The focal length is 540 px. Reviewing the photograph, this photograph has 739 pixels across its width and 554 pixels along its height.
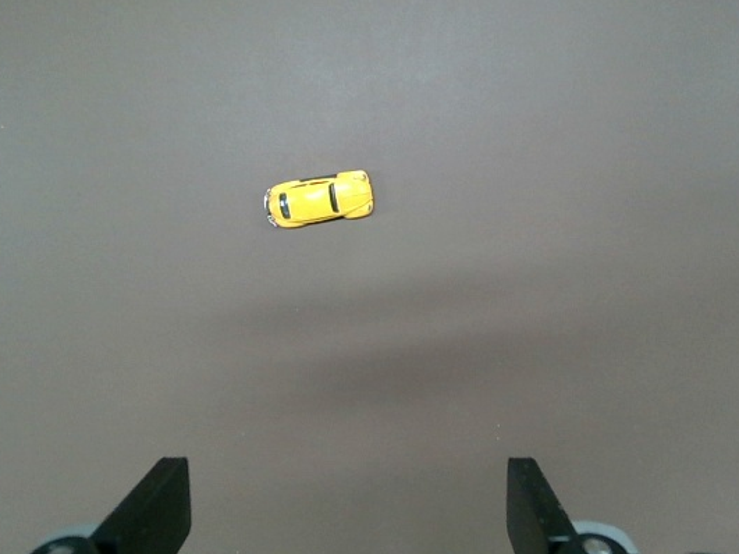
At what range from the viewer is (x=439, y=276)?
58.0 cm

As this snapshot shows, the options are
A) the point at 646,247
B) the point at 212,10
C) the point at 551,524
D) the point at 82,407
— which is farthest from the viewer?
the point at 82,407

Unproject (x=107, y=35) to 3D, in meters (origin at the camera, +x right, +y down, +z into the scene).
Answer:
(-0.261, -0.241, 0.535)

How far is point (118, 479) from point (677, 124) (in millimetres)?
729

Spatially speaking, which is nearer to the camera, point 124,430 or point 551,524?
point 551,524

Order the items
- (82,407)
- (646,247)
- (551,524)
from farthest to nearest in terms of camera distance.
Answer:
1. (82,407)
2. (646,247)
3. (551,524)

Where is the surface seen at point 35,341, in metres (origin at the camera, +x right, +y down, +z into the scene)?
(-0.367, 0.071, 0.600)

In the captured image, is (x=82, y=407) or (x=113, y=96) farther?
(x=82, y=407)

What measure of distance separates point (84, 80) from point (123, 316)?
0.248 metres

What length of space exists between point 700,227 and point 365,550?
1.734 ft

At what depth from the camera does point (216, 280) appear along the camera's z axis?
0.585m

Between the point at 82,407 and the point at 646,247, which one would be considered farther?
the point at 82,407

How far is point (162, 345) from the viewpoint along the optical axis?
1.968ft

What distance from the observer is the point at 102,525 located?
12.0 centimetres

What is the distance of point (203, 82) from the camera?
0.543m

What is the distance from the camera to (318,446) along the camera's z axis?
24.42 inches

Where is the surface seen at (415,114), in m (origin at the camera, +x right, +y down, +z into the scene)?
(0.047, -0.166, 0.547)

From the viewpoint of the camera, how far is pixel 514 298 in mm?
584

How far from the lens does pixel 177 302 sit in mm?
590

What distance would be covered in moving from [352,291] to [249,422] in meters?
0.191

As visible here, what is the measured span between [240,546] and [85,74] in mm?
549

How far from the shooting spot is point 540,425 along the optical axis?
0.612 meters

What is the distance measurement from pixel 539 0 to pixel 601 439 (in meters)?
0.481
